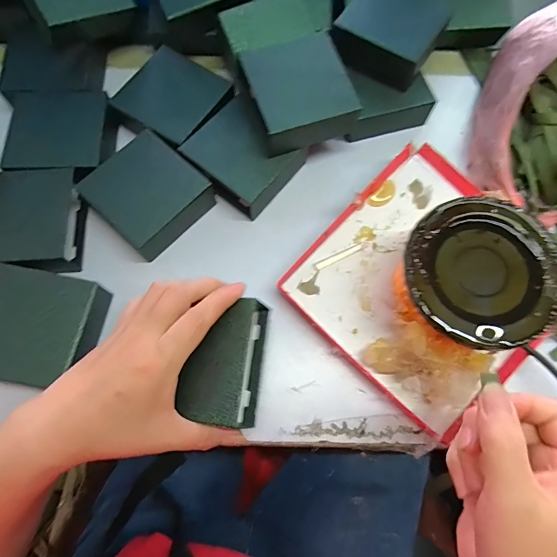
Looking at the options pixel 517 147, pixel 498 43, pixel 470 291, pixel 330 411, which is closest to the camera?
pixel 470 291

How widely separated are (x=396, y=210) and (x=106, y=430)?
0.307 metres

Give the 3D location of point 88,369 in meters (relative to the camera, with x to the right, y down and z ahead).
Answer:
(-0.126, 0.060, 0.254)

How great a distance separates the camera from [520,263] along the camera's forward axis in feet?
0.949

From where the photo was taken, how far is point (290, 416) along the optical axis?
328 millimetres

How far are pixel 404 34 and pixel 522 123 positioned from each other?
145 millimetres

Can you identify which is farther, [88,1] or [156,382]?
[88,1]

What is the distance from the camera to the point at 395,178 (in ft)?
1.228

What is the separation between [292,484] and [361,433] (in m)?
0.174

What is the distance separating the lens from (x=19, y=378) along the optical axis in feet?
1.026

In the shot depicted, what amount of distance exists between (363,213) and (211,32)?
26.1 centimetres

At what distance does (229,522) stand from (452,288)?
0.343 meters

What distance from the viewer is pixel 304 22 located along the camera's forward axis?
15.73 inches

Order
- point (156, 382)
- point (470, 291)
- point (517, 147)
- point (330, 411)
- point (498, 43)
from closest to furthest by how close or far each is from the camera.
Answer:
point (156, 382) → point (470, 291) → point (330, 411) → point (517, 147) → point (498, 43)

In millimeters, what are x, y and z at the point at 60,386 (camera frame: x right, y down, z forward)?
(-145, 72, 254)

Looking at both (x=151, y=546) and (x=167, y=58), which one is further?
(x=167, y=58)

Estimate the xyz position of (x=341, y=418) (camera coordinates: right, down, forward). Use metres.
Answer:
(0.054, 0.120, 0.327)

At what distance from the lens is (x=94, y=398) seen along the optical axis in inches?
9.52

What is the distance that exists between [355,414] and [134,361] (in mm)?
190

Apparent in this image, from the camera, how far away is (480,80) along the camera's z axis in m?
0.437

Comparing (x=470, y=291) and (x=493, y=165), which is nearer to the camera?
(x=470, y=291)

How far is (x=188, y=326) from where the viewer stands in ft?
0.871

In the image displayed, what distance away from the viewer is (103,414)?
0.242m
